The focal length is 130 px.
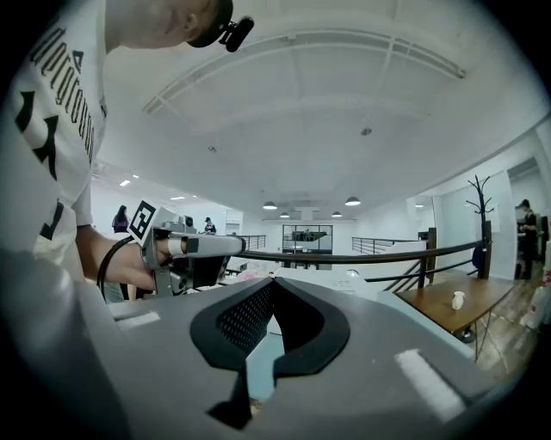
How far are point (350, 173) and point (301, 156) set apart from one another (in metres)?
2.107

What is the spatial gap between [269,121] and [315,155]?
1.783m

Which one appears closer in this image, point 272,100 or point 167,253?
point 167,253

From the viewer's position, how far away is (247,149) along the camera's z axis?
3.443 metres

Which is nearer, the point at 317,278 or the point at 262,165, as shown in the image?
the point at 317,278

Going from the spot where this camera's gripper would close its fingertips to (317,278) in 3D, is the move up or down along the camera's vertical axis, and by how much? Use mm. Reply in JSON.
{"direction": "down", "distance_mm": 251}

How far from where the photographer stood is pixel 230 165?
4.208m

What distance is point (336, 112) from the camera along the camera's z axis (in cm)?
211.0

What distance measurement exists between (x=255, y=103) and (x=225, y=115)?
27.46 inches

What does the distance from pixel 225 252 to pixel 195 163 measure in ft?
12.742

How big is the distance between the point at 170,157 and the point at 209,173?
4.192 feet

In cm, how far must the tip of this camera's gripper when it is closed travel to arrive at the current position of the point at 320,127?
341.3

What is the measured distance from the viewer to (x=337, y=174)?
4613 mm

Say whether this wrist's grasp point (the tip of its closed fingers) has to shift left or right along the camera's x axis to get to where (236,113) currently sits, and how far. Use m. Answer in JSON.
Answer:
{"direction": "left", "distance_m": 0.820}

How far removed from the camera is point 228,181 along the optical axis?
4.449 metres

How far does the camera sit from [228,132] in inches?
108.89

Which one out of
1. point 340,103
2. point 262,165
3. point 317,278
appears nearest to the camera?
point 317,278

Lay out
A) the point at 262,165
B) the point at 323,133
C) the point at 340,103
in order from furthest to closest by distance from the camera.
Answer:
the point at 262,165 → the point at 323,133 → the point at 340,103

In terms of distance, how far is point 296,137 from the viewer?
298.4 cm

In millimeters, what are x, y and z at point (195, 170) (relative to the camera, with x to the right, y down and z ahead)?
(-2229, -1232, 3184)

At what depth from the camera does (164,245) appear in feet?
0.544

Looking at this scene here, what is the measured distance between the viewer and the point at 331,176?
476.4 centimetres

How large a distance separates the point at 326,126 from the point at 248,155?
91.66 inches

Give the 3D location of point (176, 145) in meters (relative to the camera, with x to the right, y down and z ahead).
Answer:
(-2.364, -1.653, 2.442)

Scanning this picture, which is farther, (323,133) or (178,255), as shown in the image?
(323,133)

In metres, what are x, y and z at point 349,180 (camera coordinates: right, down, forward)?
(3.043, -1.437, 4.853)

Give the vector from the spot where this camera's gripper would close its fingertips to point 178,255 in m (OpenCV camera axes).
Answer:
(-0.145, 0.011, 0.064)
